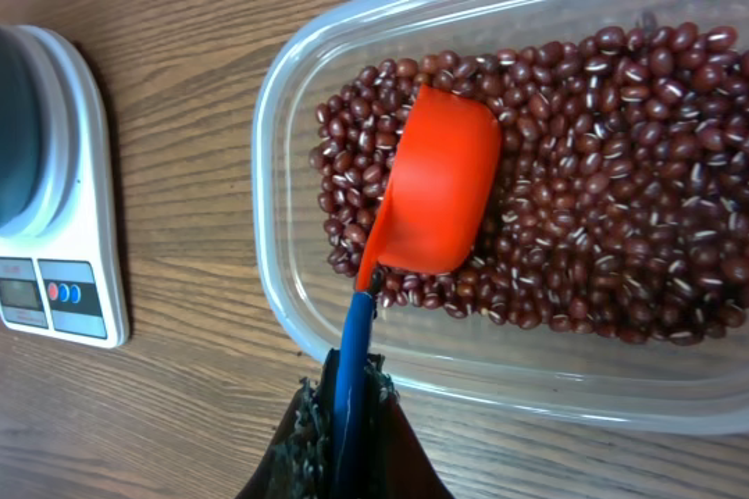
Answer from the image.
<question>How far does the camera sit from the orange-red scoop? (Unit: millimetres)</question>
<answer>around 143 millimeters</answer>
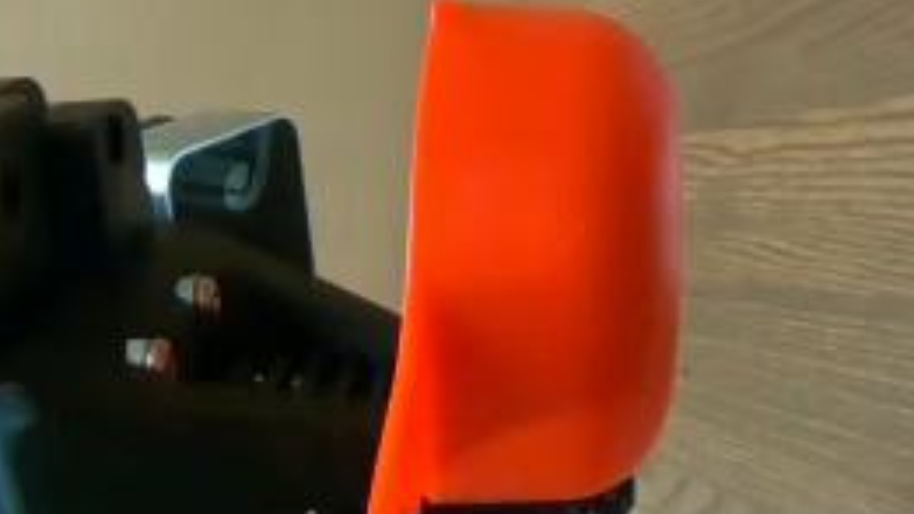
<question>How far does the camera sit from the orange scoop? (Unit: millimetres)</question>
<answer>around 98 millimeters</answer>
